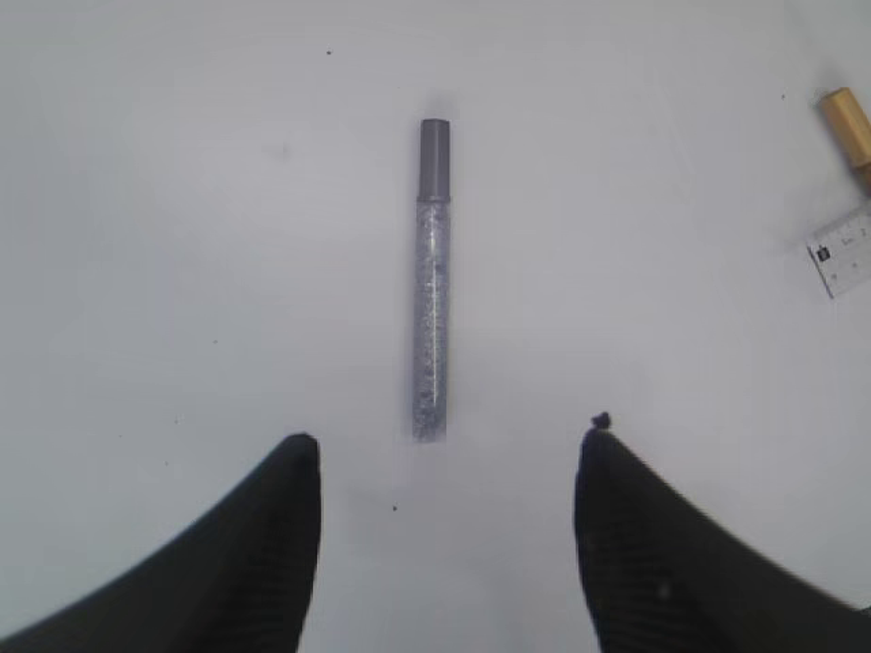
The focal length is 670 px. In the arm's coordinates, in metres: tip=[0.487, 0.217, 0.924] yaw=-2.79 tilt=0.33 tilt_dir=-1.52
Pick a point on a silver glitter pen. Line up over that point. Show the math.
Silver glitter pen: at (433, 191)
Going straight down, the gripper lands at: (406, 367)
Offset right in the picture ≈ 0.009 m
Offset up in the picture ≈ 0.071 m
Picture right, in the arm's axes = (cos(yaw), sin(yaw)) = (cos(-2.79), sin(-2.79)) = (-0.939, -0.344)
Picture up, in the arm's axes = (-sin(yaw), cos(yaw)) = (0.344, -0.939)
Move = offset right * picture right + offset up * picture up = 0.009 * (-0.939, -0.344) + 0.071 * (0.344, -0.939) = (0.016, -0.070) m
New position = tip + move = (0.487, 0.217) + (0.016, -0.070) = (0.503, 0.147) m
Distance to move = sqrt(0.016^2 + (-0.070)^2) = 0.072 m
Lined up already (within 0.02 m)? 0.072 >= 0.02, so no
